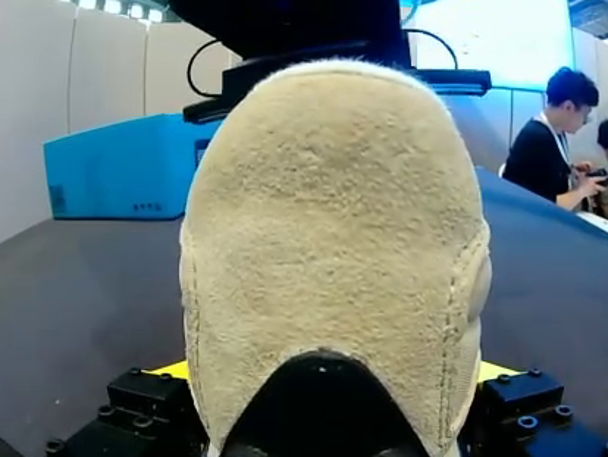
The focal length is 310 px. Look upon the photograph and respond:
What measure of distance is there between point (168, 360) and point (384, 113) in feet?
0.520

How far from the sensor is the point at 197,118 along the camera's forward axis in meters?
0.139

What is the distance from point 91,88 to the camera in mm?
1619

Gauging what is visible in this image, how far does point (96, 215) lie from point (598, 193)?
5.716ft

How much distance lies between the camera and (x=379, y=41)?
10.6 centimetres

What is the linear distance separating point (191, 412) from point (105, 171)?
0.433 meters

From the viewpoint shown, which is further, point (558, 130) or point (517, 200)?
point (558, 130)

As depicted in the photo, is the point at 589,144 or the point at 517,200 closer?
the point at 517,200

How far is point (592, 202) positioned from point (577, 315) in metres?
1.476

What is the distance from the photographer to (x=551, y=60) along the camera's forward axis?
106.1cm

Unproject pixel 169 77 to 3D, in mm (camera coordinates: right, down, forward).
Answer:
(-1165, -1272, 2237)

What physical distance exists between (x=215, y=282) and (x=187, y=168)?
0.407 m

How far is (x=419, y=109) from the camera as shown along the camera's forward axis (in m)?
0.049

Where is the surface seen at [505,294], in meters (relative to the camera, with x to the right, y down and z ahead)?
(0.148, 0.049, 0.191)

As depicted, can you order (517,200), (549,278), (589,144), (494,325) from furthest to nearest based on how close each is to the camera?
1. (589,144)
2. (517,200)
3. (549,278)
4. (494,325)

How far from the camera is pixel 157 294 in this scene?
213mm

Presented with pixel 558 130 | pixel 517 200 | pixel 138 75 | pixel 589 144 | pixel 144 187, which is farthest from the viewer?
pixel 138 75

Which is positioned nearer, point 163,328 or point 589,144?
point 163,328

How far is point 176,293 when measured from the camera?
0.705ft

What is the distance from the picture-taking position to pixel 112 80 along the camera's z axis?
1781 millimetres

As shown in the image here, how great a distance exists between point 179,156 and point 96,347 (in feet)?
1.001

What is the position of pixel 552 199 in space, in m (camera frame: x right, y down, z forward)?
(1.023, -0.133, 0.981)

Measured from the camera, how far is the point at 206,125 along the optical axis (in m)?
0.462
